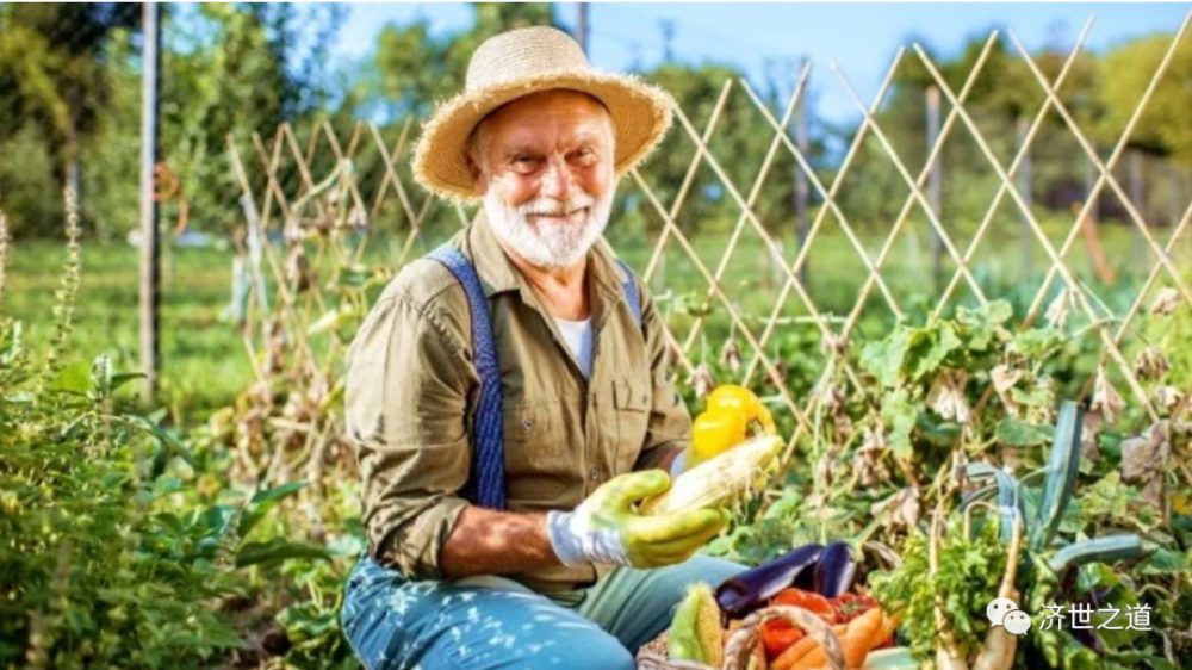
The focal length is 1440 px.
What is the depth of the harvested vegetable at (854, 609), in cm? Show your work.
Edge pixels: (836, 621), (879, 604)
True size ≈ 7.5 cm
Size in the image = sqrt((879 - 836)^2 + (621 - 604)^2) = 46 px
Depth = focal length * true size / size in the image = 1440 * 7.5 / 46 = 234.8 cm
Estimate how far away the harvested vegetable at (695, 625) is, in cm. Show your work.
Edge pixels: (701, 582), (701, 663)
True size ≈ 12.3 cm
Size in the image = 663 - 582 = 81 px
Depth = focal length * true size / size in the image = 1440 * 12.3 / 81 = 218.7 cm
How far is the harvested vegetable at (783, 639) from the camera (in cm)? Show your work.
Edge pixels: (767, 656), (803, 630)
True size ≈ 6.7 cm
Size in the image = sqrt((803 - 767)^2 + (656 - 630)^2) = 44 px
Depth = focal length * true size / size in the image = 1440 * 6.7 / 44 = 219.3 cm
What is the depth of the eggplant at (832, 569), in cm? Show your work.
Edge pixels: (834, 541), (834, 597)
True size ≈ 9.7 cm
Size in the image = 597 - 541 = 56 px
Depth = focal length * true size / size in the image = 1440 * 9.7 / 56 = 249.4 cm
